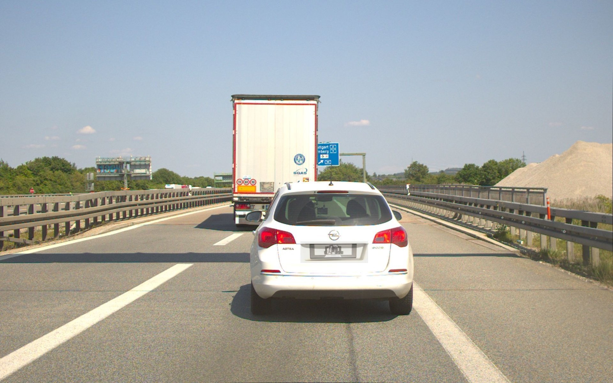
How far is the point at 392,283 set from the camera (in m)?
10.6

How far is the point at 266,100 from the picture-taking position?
32.0m

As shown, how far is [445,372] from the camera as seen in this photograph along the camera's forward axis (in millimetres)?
8522

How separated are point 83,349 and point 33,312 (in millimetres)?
3086

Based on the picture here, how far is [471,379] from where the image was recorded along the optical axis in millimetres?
8178

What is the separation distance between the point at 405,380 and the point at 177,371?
5.87 feet

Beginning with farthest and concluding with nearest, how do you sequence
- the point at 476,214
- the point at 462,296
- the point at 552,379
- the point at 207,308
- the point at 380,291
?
the point at 476,214 > the point at 462,296 > the point at 207,308 > the point at 380,291 > the point at 552,379

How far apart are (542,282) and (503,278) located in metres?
0.90

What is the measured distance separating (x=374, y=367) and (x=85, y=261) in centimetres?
1190

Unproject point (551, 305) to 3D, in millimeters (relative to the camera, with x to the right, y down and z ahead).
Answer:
(2920, 1383, 12930)

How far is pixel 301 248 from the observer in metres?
10.6

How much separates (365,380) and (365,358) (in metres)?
1.61

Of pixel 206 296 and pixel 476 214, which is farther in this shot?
pixel 476 214

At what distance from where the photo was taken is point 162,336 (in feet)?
33.7

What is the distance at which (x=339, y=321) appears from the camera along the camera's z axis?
11.4 meters

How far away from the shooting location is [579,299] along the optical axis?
44.3 ft

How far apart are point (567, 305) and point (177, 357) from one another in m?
5.57

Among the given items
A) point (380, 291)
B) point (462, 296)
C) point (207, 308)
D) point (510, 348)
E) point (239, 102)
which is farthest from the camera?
point (239, 102)

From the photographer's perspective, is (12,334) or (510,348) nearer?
(510,348)

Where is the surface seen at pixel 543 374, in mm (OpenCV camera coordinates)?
(1836, 1423, 8393)

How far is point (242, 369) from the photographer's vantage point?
8.65m

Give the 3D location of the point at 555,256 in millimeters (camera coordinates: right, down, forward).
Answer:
(4896, 1337, 21352)

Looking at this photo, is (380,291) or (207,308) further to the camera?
(207,308)
